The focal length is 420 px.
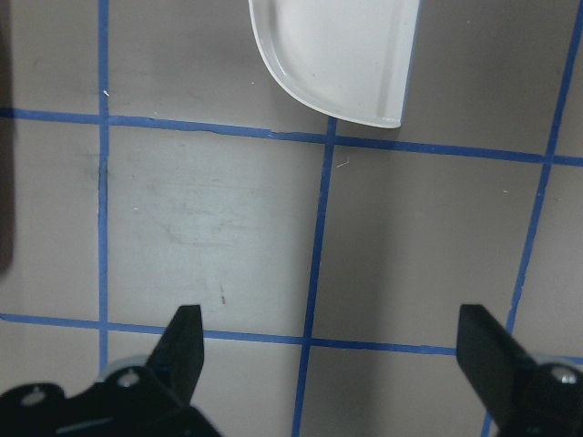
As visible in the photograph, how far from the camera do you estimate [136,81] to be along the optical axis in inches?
17.52

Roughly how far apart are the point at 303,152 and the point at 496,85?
218 millimetres

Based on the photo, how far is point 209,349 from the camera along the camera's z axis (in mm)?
486

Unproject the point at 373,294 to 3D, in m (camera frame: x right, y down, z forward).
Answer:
(0.088, 0.088, 0.480)

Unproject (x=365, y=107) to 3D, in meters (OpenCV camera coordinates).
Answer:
(0.074, -0.116, 0.444)

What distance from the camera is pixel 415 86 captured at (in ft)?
1.48

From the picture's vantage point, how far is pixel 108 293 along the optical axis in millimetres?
475

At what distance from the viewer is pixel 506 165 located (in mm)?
464

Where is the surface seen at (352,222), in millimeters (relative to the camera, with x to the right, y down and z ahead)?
(64, 6, 469)

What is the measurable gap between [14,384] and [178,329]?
1.626ft

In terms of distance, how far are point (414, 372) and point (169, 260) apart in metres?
0.31

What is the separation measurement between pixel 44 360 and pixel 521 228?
1.857ft

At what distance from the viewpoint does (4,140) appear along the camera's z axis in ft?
1.48

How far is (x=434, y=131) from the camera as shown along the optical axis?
45.7 centimetres

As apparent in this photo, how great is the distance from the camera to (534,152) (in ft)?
1.52

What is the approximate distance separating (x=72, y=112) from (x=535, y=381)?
18.94 inches

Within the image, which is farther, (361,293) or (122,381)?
(361,293)

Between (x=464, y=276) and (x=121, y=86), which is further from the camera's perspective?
(x=464, y=276)

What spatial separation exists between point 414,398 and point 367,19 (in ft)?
1.40

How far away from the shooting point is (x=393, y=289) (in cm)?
48.0

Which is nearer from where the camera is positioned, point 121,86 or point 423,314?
point 121,86
